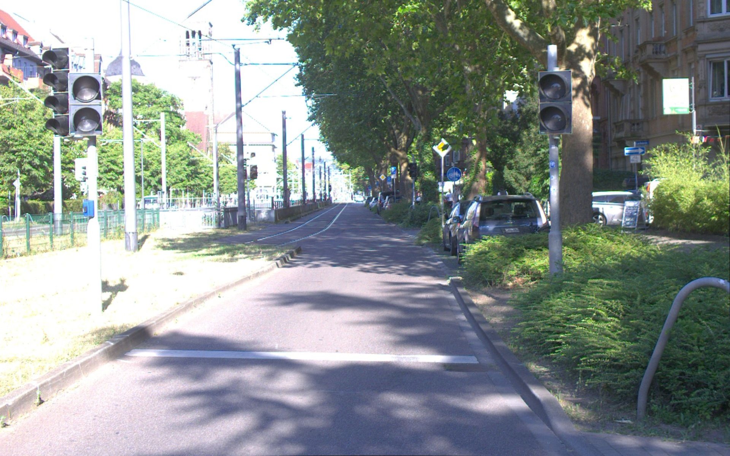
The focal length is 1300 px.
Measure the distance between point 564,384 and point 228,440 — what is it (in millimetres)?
3380

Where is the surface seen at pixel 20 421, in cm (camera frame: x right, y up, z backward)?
(-227, -131, -863)

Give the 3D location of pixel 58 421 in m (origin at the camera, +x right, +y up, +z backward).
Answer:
(-1.99, -1.29, -8.54)

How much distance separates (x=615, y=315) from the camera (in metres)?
9.81

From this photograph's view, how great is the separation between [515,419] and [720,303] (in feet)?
7.15

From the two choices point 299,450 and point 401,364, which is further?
point 401,364

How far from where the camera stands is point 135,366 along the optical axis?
1127 centimetres

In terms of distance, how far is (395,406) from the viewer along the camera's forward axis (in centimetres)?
948

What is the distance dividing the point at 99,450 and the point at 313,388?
269 centimetres

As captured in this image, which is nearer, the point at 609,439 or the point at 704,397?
the point at 609,439

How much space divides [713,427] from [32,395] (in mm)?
4628

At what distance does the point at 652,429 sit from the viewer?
28.3ft

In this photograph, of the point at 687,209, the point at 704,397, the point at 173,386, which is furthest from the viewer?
the point at 687,209

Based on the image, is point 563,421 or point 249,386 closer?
point 563,421

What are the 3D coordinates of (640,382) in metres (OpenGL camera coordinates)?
(1.95, -1.11, -9.11)

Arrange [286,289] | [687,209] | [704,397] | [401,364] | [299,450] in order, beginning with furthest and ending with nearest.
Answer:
[687,209], [286,289], [401,364], [704,397], [299,450]

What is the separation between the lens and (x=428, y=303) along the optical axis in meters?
17.5

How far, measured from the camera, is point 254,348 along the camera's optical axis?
41.4ft

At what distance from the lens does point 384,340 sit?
44.4ft

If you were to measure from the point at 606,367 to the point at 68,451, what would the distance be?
160 inches

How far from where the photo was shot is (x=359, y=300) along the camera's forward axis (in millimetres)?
17755

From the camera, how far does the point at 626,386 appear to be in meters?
9.58

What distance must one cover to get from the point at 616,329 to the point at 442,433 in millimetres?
1883
